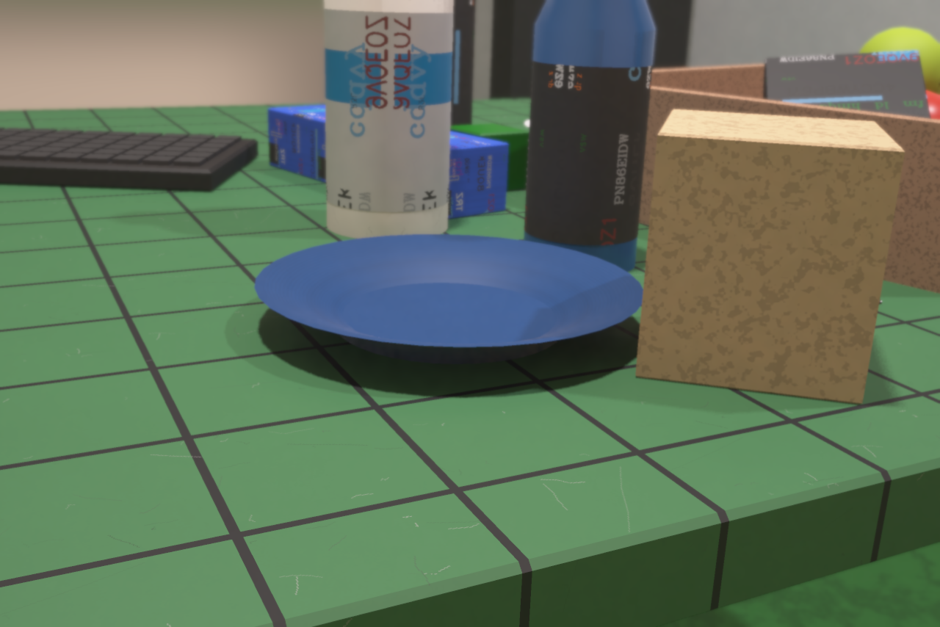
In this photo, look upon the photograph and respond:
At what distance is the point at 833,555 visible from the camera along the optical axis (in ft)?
0.92

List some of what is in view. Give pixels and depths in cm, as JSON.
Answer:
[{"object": "box", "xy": [767, 252], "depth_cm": 31.9}]

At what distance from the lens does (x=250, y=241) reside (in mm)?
500

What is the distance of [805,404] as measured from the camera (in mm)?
325

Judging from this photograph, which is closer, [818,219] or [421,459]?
[421,459]

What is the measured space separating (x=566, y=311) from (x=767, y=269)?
9.1cm

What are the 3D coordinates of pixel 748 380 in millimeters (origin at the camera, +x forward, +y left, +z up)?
(333, -93, -22)

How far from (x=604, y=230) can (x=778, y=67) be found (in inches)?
9.19

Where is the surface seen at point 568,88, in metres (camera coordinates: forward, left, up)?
(0.436, -0.043, 0.098)

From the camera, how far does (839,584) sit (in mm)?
1397

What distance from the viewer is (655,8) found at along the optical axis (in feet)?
11.97

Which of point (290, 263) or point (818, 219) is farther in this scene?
point (290, 263)

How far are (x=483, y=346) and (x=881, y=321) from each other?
0.19 meters

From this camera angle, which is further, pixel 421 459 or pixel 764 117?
pixel 764 117

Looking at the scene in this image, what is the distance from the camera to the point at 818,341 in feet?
1.06

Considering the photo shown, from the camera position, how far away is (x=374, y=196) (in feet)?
1.66

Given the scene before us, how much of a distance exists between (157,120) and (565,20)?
1.867 ft

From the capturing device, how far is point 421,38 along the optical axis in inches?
19.10
